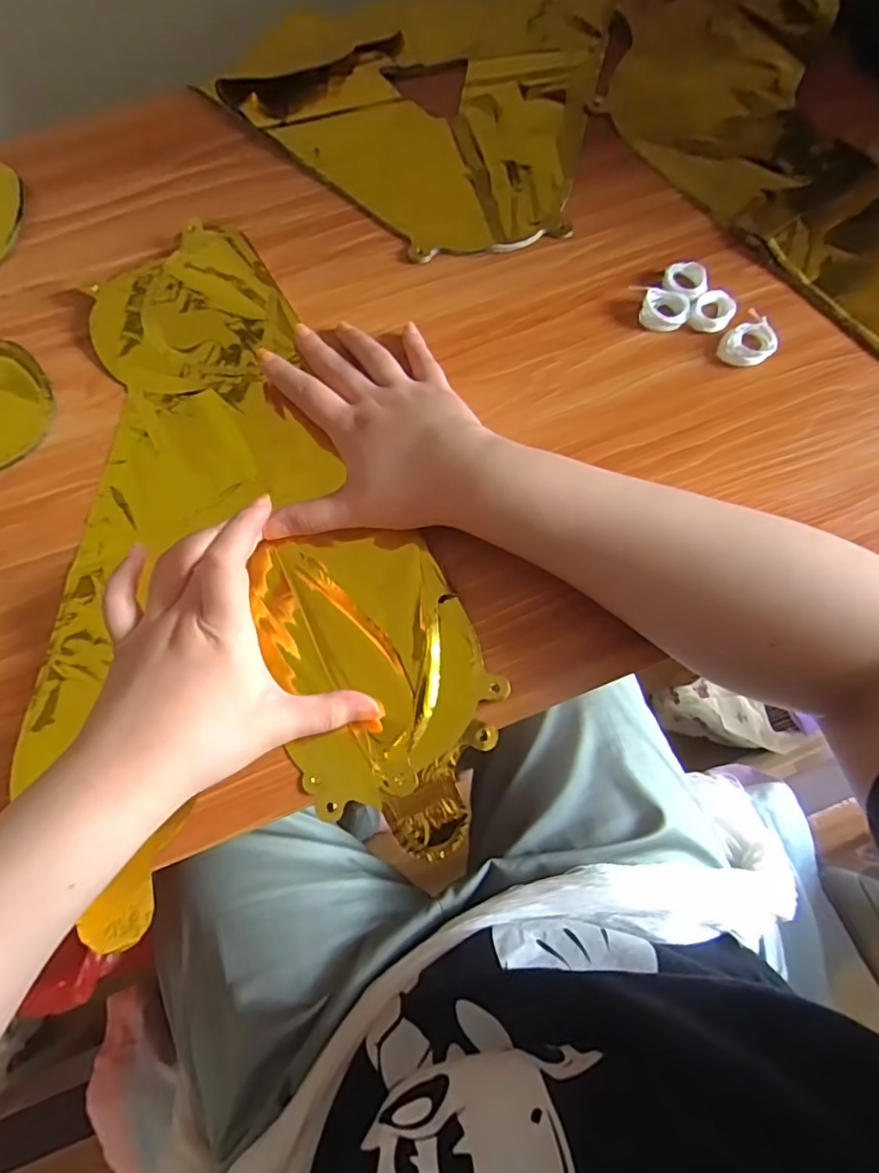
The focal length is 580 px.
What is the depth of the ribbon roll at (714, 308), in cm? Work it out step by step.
Edges: (690, 311), (736, 311)
Real span: about 3.1 cm
Span in the image = 736 - 690 = 46 px
Depth = focal length * real span / span in the image = 580 * 3.1 / 46 = 39.1 cm
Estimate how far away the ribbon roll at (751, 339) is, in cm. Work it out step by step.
Edges: (719, 360), (773, 329)
Real span: about 4.2 cm
Span in the image = sqrt((773 - 719)^2 + (360 - 329)^2) = 62 px
Depth = focal length * real span / span in the image = 580 * 4.2 / 62 = 39.3 cm
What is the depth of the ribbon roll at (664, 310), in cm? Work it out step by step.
Edges: (639, 310), (690, 310)
Real span: about 3.5 cm
Span in the image = 690 - 639 = 51 px
Depth = focal length * real span / span in the image = 580 * 3.5 / 51 = 39.8 cm
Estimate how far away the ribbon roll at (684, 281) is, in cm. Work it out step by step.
Edges: (661, 281), (707, 281)
Real span: about 3.2 cm
Span in the image = 707 - 661 = 46 px
Depth = focal length * real span / span in the image = 580 * 3.2 / 46 = 40.3 cm
